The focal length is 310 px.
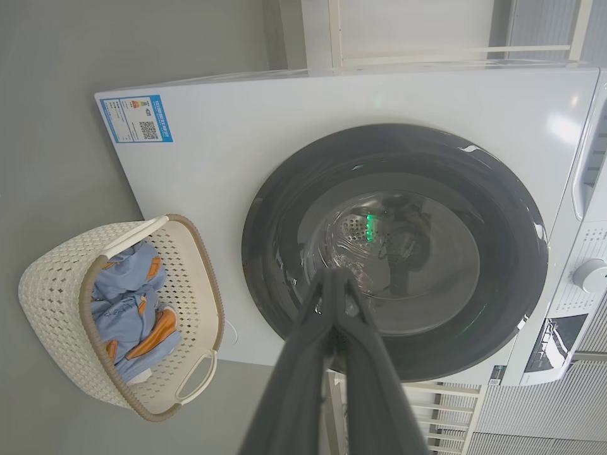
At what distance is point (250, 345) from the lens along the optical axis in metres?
0.68

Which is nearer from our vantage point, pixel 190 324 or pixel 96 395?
pixel 96 395

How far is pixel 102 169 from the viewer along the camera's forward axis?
526mm

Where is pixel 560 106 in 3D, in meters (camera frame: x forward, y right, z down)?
(0.325, 0.298, -0.142)

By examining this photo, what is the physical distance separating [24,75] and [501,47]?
118.3 cm

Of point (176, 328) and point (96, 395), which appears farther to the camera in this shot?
point (176, 328)

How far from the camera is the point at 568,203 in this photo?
0.38 m

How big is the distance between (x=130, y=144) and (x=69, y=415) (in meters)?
0.41

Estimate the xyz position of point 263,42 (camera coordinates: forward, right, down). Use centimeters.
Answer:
(87.0, -11.2, -51.4)

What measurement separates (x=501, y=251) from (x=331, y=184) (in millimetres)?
257

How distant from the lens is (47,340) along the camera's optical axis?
42.3cm

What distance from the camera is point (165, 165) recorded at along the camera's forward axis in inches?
19.81

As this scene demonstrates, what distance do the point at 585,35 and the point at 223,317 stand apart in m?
1.24

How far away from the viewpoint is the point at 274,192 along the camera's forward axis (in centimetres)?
44.5

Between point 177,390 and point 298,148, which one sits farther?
point 177,390

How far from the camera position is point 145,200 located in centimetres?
54.8

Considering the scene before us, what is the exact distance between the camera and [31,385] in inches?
16.99
